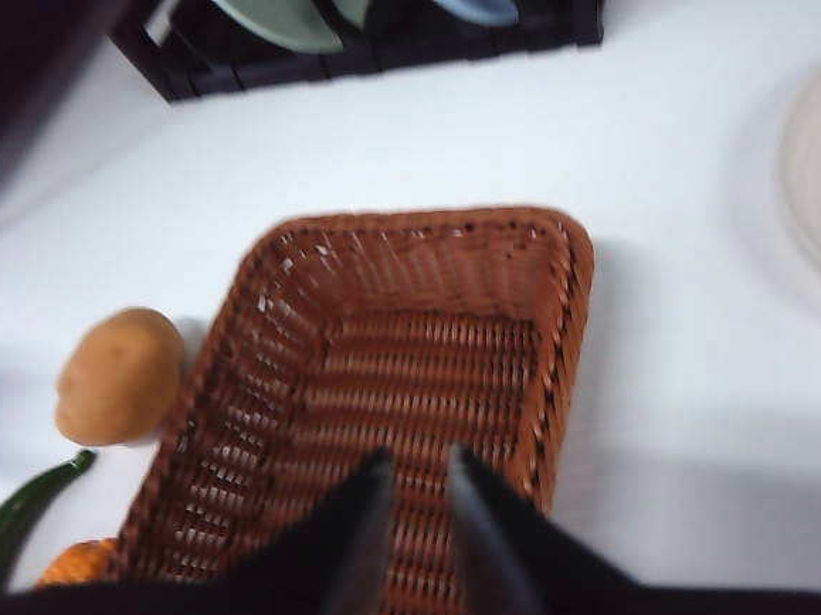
The side of the gripper that the cucumber at 14,525 is on is the left.
The separation between the fingertips and the potato at 116,377 measures 11 in.
To reach the corn at 78,564, the hand has to go left.
Viewed through the wrist-mounted camera, the cucumber at 14,525 is displaced vertically from the gripper's boresight by 7 in down.
Measured against the claw, the basket at 384,410 lies left.
